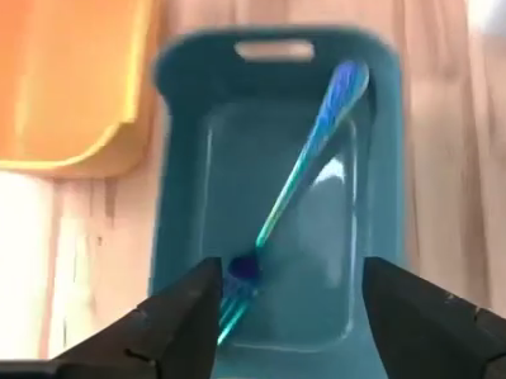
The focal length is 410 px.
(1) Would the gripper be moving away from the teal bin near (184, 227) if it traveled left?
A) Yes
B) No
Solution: B) No
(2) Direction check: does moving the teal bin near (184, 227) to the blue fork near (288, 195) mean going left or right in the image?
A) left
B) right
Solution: B) right
